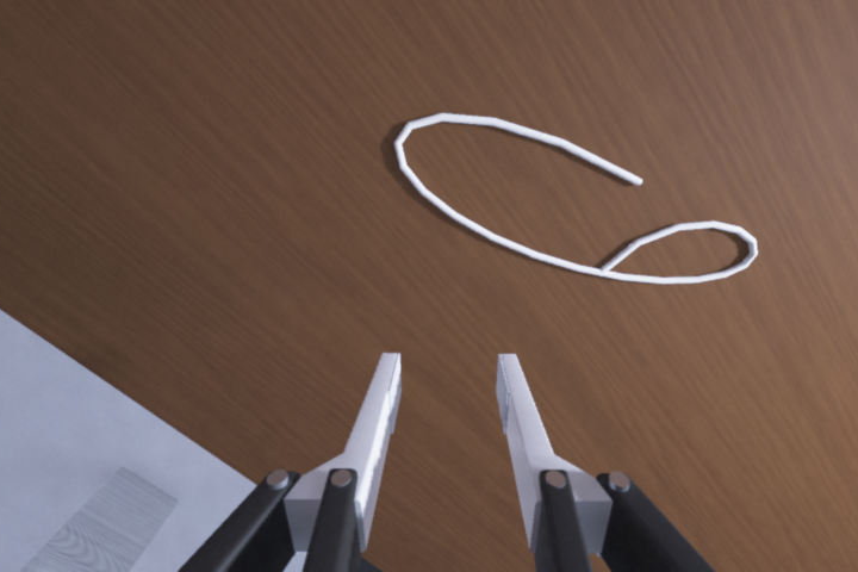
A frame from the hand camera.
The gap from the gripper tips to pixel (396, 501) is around 19.7 cm.
